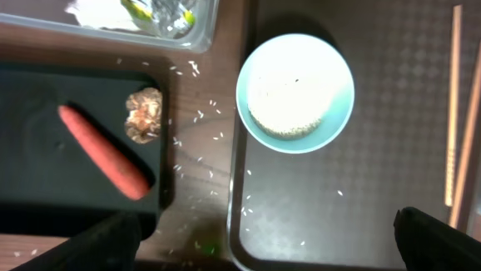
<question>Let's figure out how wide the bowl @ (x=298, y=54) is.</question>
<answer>11.9 cm.</answer>
